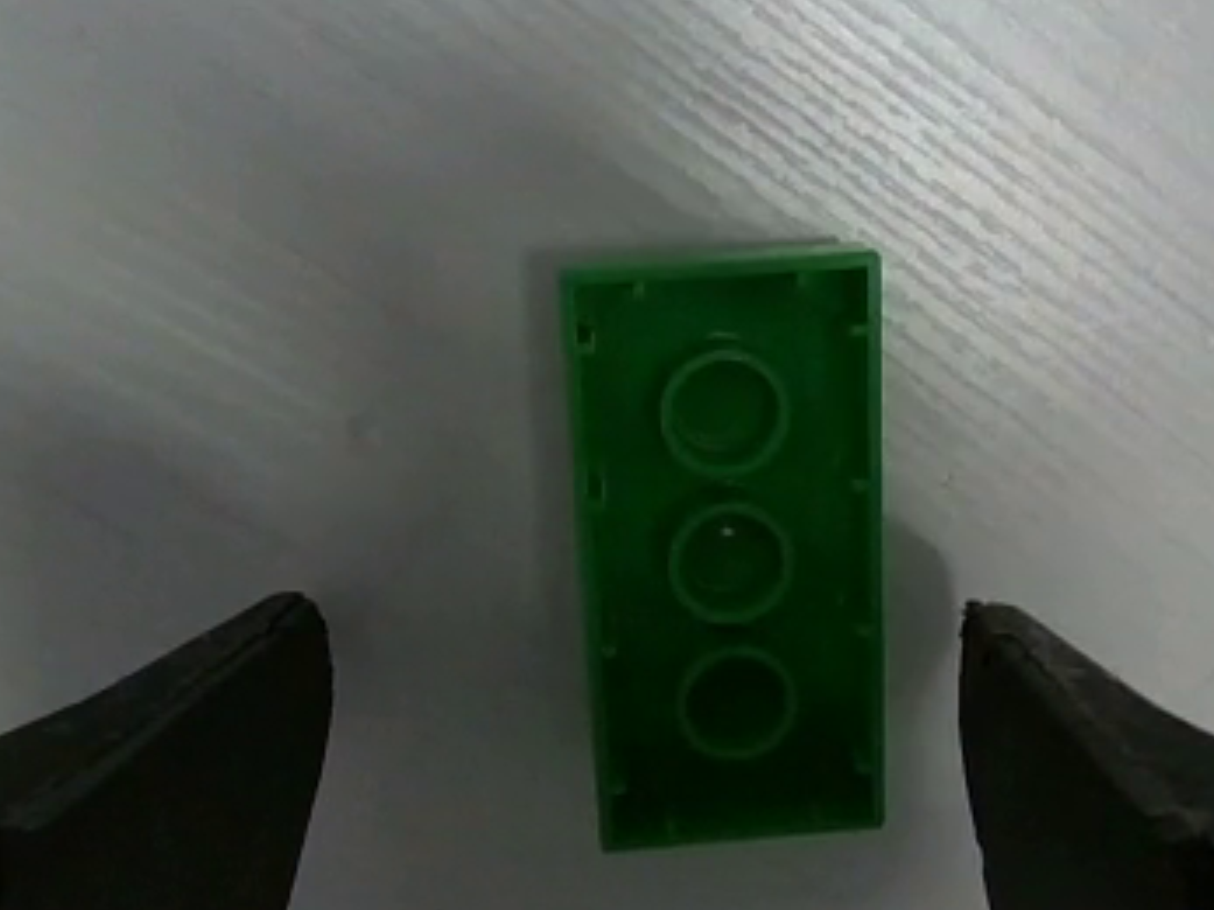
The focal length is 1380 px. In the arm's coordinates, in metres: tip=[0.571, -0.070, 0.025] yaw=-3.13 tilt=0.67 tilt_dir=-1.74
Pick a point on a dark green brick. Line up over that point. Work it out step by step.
Dark green brick: at (725, 369)
Spot straight below the gripper: (638, 633)
Error right in the picture ≈ 0.008 m
Error up in the picture ≈ 0.029 m
Picture right, in the arm's axes = (cos(yaw), sin(yaw)) = (cos(-3.13), sin(-3.13)) = (-1.000, -0.012)
Picture up, in the arm's axes = (-sin(yaw), cos(yaw)) = (0.012, -1.000)
Move = error right · picture right + error up · picture up = 0.008 · (-1.000, -0.012) + 0.029 · (0.012, -1.000) = (-0.008, -0.029) m
Goal = tip + move = (0.571, -0.070) + (-0.008, -0.029) = (0.563, -0.099) m
Length of the move = √((-0.008)² + (-0.029)²) = 0.030 m
Lined up before the move (within 0.02 m)? 0.030 ≥ 0.02, so no
